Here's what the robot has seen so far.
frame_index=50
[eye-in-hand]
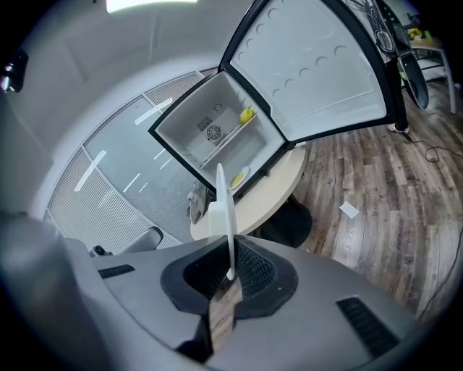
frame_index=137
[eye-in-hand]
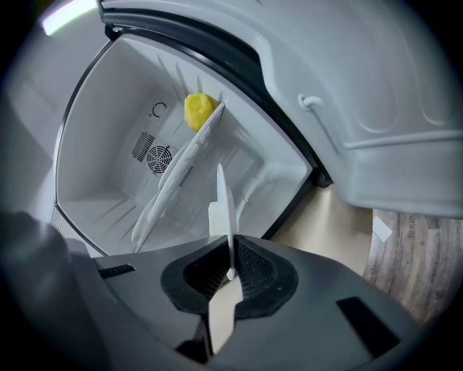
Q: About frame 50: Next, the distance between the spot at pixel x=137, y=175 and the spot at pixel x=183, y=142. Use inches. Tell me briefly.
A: My estimate is 39.6 inches.
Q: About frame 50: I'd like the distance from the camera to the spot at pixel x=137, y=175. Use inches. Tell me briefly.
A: About 41.9 inches.
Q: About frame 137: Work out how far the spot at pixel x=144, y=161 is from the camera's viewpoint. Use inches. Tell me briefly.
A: Around 11.1 inches.
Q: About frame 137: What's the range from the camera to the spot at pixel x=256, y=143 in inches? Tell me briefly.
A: Approximately 8.3 inches.
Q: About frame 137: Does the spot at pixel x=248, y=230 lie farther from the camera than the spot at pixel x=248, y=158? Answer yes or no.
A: no
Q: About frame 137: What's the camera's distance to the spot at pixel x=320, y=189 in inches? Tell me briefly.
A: Approximately 6.9 inches.
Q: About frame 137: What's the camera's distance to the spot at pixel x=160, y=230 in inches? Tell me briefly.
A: Looks like 11.3 inches.
